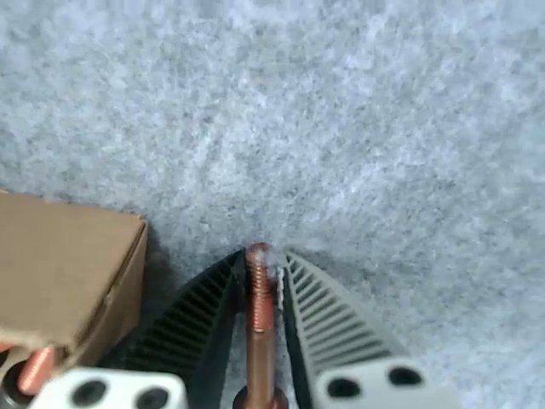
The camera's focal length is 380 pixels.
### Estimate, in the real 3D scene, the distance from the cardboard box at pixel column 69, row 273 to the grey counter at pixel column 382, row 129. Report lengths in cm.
9.5 cm

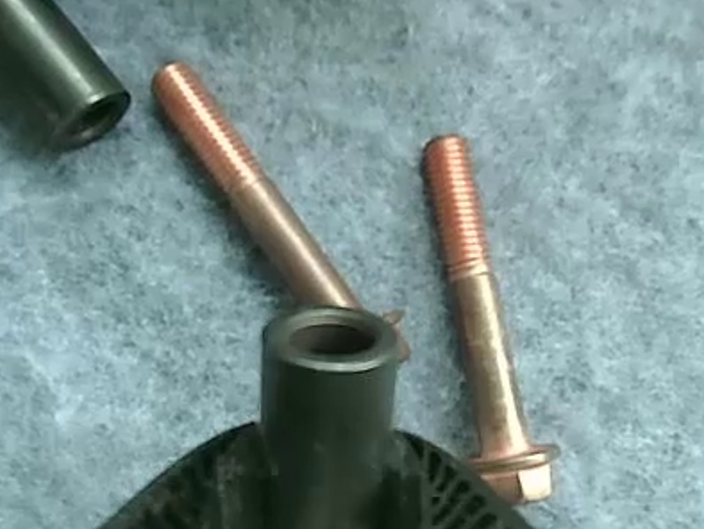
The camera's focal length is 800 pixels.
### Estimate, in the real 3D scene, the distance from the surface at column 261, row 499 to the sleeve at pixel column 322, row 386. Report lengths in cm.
2.3 cm

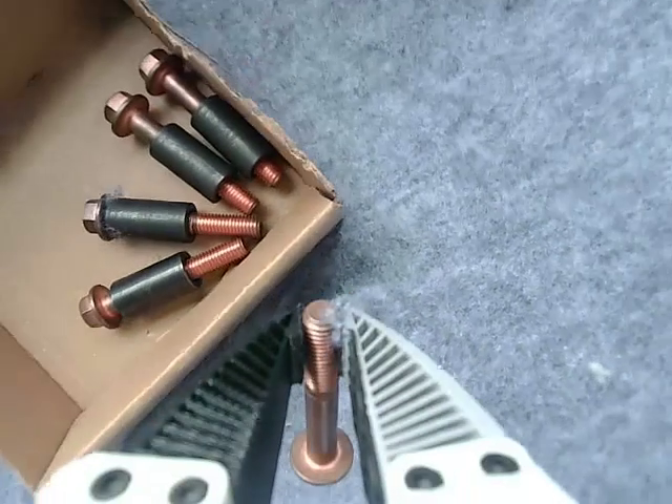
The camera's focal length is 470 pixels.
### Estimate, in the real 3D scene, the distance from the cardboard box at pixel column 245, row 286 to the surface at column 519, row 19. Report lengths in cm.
16.0 cm

